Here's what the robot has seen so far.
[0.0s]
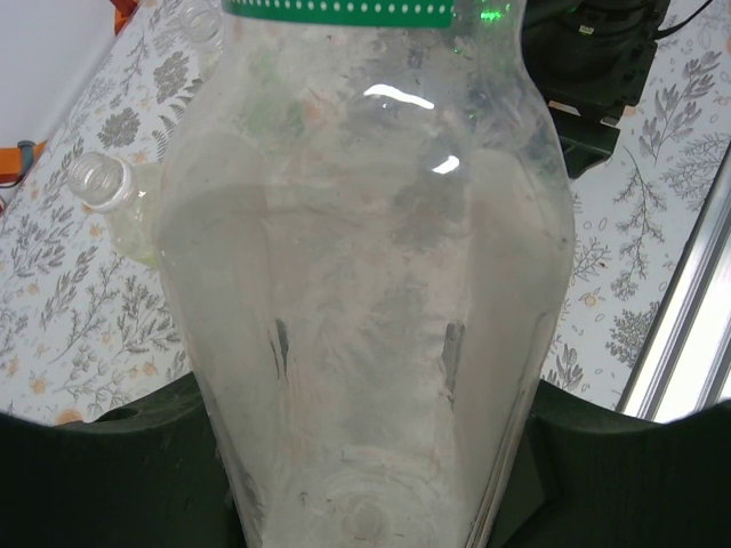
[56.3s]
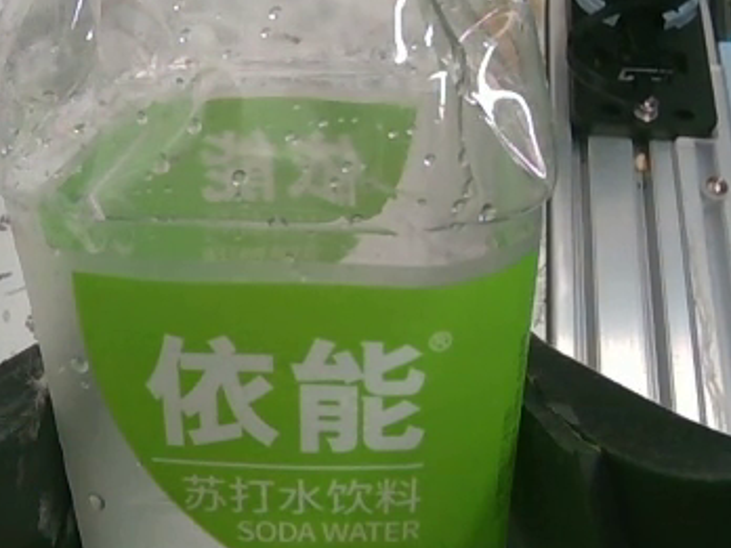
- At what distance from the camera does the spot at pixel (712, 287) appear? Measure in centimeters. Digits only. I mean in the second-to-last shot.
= 32.3
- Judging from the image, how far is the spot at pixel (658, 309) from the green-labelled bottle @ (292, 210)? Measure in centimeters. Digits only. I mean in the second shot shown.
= 33.9
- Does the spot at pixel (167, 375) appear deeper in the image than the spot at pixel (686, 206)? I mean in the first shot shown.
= yep
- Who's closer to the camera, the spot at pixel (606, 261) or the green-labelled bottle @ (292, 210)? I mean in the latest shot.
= green-labelled bottle @ (292, 210)
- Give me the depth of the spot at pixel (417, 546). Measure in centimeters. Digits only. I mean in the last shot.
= 8.5
